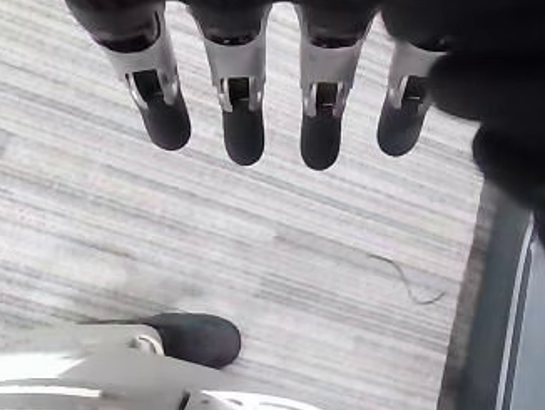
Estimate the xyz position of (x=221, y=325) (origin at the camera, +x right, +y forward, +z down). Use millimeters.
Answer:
(-57, 576, 138)

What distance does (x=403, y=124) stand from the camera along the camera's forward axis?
17.2 centimetres

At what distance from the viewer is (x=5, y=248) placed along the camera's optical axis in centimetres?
57.5

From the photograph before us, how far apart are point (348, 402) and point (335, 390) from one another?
22 mm

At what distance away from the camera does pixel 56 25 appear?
0.654 metres

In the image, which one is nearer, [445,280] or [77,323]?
[77,323]

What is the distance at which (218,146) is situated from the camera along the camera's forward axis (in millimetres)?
649

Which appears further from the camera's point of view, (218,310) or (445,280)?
(445,280)

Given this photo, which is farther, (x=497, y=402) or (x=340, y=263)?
(x=340, y=263)

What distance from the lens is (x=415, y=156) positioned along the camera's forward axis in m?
0.694

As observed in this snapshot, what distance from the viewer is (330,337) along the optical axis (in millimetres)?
605

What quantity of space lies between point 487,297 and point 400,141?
1.650ft

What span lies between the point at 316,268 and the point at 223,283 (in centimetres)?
11.7

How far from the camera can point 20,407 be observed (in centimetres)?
12.2

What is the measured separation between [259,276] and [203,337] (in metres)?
0.103

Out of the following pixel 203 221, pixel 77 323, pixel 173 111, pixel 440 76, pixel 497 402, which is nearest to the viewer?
pixel 440 76

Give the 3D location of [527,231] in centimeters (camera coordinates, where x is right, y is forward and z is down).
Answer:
(28.0, 54.9, 2.9)

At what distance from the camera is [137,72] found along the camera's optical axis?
0.146 metres

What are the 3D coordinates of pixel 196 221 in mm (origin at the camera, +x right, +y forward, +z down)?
(-88, 618, 21)

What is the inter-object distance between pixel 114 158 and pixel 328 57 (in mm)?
516

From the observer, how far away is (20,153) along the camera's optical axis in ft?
1.987

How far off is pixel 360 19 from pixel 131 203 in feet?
1.727

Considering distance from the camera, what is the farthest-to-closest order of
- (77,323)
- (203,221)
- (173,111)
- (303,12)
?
(203,221)
(77,323)
(173,111)
(303,12)
